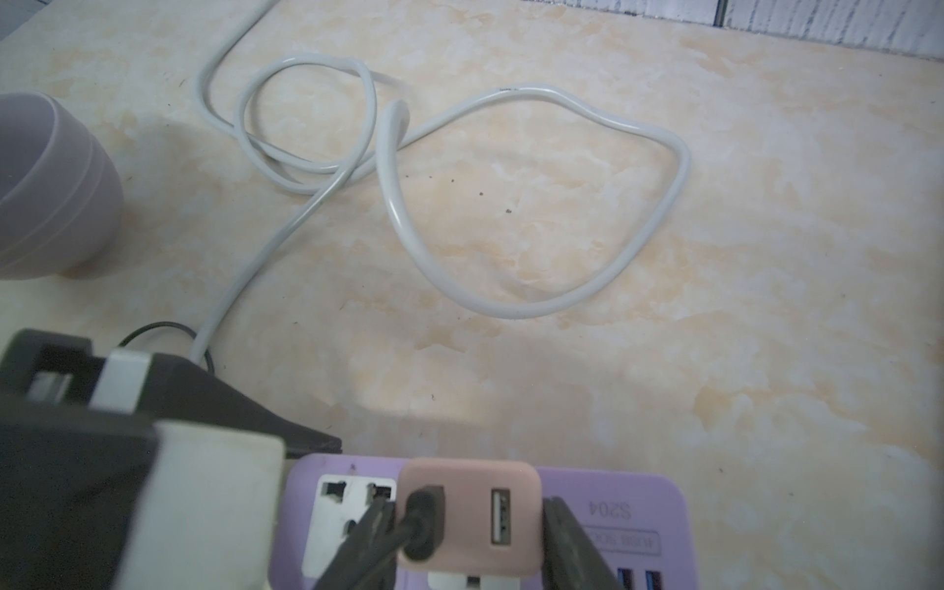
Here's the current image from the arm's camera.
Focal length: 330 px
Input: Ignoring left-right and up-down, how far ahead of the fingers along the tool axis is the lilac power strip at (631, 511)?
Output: 0.010 m.
